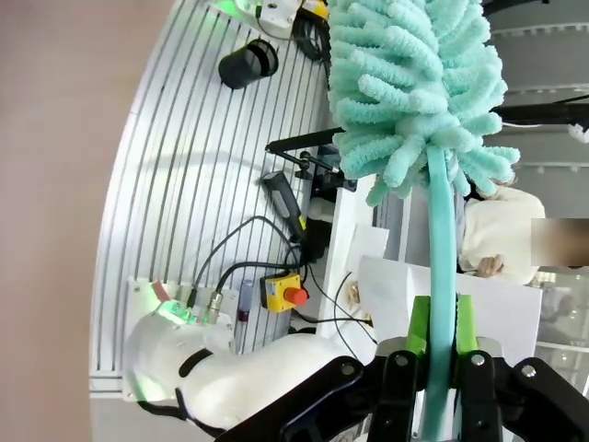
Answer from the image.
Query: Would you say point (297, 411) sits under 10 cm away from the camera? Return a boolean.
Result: True
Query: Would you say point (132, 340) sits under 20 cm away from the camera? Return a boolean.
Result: False
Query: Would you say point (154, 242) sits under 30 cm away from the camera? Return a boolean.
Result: False
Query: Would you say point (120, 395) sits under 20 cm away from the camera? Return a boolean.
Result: False
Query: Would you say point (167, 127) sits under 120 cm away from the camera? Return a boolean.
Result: True
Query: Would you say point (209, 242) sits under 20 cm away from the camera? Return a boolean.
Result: False
